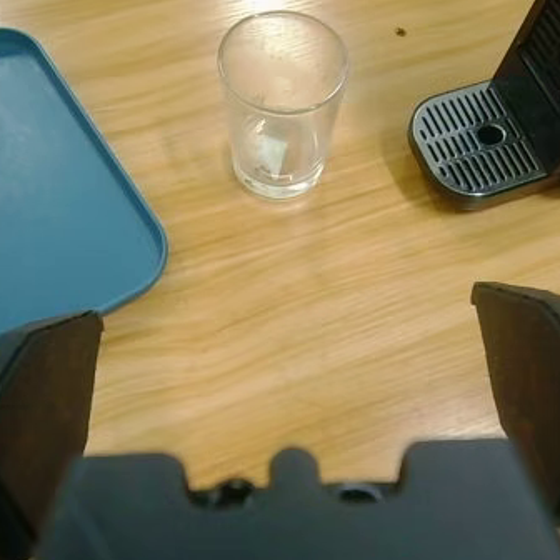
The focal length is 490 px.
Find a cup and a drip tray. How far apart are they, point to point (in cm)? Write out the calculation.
Cup: pixel (280, 59), depth ≈ 30.6 cm
Drip tray: pixel (470, 145), depth ≈ 33.0 cm
Difference across the image ≈ 13.4 cm
Depth difference = 33.0 - 30.6 = 2.4 cm
Total distance = sqrt(difference across the image^2 + depth difference^2) = sqrt(13.4^2 + 2.4^2) = 13.6 cm
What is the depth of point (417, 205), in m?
0.345
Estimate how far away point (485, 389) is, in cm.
30.9
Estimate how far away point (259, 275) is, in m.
0.323
